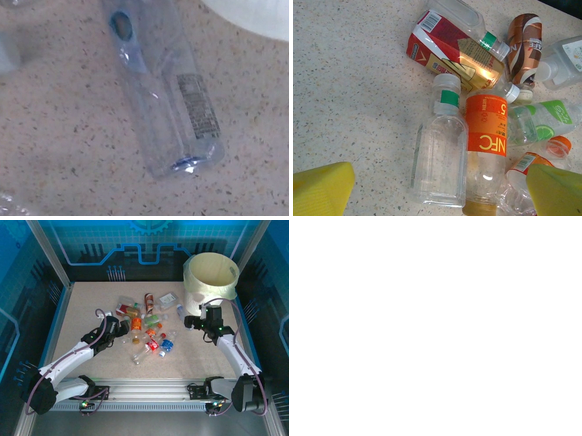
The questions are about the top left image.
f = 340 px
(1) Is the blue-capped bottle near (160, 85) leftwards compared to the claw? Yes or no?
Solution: No
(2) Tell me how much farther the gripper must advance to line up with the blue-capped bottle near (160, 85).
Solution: 16.9 centimetres
